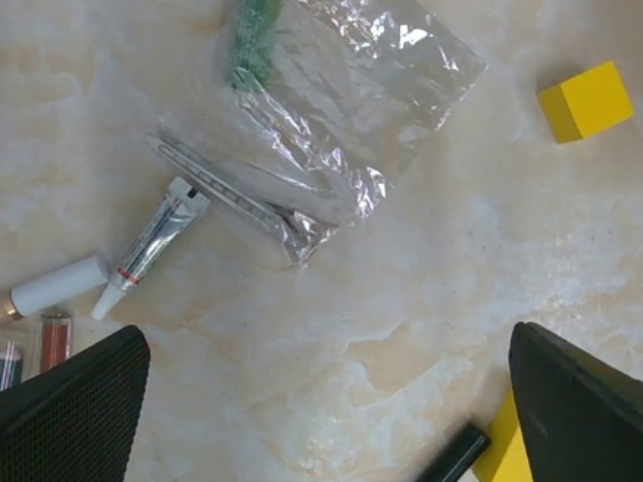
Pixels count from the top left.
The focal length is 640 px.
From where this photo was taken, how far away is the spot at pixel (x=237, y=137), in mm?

278 millimeters

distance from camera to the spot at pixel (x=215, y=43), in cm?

27.8 centimeters

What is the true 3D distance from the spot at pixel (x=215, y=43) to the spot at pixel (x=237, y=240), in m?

0.086 meters

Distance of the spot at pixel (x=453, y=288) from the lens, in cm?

28.9 centimeters

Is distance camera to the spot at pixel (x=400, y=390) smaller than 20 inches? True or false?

true

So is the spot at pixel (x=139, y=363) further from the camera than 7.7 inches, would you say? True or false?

false

